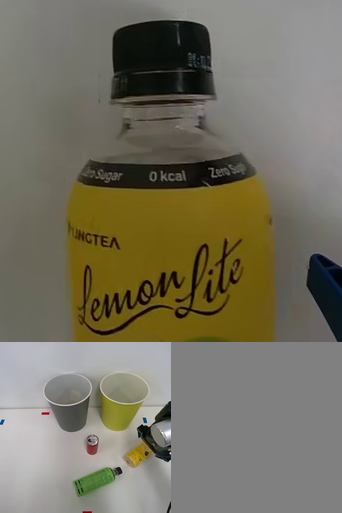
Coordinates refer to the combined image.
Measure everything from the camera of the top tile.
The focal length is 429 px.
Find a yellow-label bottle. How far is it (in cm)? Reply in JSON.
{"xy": [169, 310], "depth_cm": 10.7}
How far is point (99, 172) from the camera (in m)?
0.12
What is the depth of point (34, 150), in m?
0.18
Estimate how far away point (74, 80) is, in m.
0.17
